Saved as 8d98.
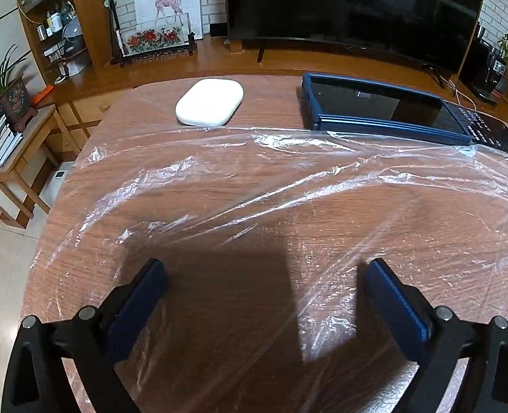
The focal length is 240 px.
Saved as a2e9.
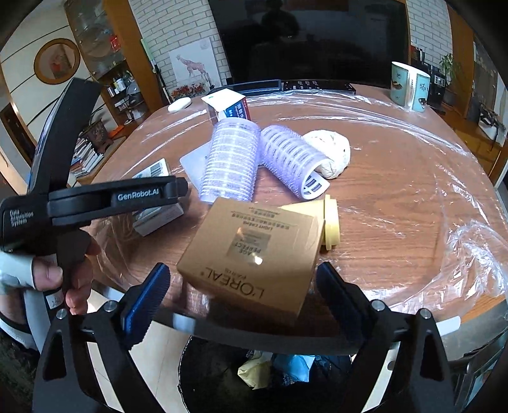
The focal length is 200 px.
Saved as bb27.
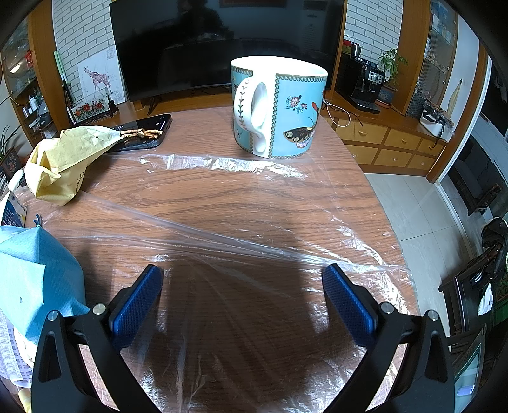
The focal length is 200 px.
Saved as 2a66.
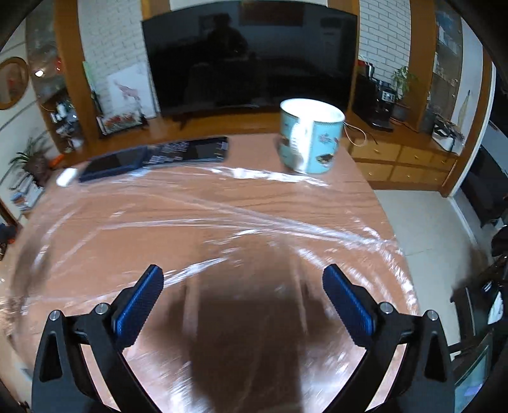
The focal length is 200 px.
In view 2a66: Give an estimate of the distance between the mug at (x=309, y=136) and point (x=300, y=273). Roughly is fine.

I'd say 15 cm.

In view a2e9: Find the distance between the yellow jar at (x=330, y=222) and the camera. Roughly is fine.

11 cm from the camera.

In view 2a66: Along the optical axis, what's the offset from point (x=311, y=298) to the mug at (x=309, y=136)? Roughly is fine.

by 5 cm

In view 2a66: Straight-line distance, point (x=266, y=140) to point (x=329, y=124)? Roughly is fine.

Just about 14 cm.

